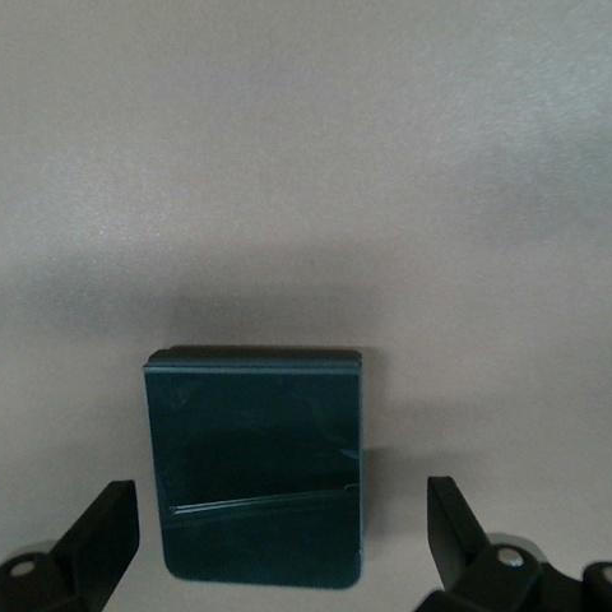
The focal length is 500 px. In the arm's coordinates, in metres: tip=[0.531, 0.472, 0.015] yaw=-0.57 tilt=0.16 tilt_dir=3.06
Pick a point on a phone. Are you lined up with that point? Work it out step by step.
Phone: pixel (255, 466)
Spot straight below the gripper: (283, 484)
Offset right in the image ≈ -0.009 m
Offset up in the image ≈ 0.006 m
Image right, in the arm's axes = (cos(yaw), sin(yaw)) = (cos(-0.57), sin(-0.57)) = (0.842, -0.540)
Image up, in the arm's axes = (-sin(yaw), cos(yaw)) = (0.540, 0.842)
Move = offset right × image right + offset up × image up = -0.009 × (0.842, -0.540) + 0.006 × (0.540, 0.842) = (-0.004, 0.010) m
Goal = tip + move = (0.531, 0.472) + (-0.004, 0.010) = (0.527, 0.482) m
Length of the move = √((-0.004)² + 0.010²) = 0.011 m
Lined up (within 0.02 m)? 0.011 < 0.02, so yes
